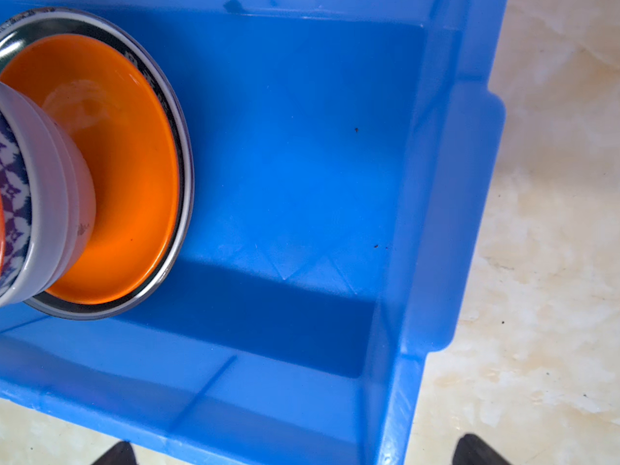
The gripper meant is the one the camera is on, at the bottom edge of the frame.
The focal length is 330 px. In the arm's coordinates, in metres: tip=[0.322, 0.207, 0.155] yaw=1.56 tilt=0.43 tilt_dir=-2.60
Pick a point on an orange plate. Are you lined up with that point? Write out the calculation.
Orange plate: at (70, 72)
Spot straight below the gripper: (339, 322)
Error right in the picture ≈ -0.165 m
Error up in the picture ≈ 0.154 m
Picture right, in the arm's axes = (cos(yaw), sin(yaw)) = (cos(1.56), sin(1.56)) = (0.011, 1.000)
Picture up, in the arm's axes = (-sin(yaw), cos(yaw)) = (-1.000, 0.011)
Move = error right × picture right + error up × picture up = -0.165 × (0.011, 1.000) + 0.154 × (-1.000, 0.011) = (-0.156, -0.163) m
Target = tip + move = (0.322, 0.207) + (-0.156, -0.163) = (0.166, 0.044) m
Length of the move = √((-0.156)² + (-0.163)²) = 0.226 m
Lined up (within 0.02 m)? 0.226 ≥ 0.02, so no
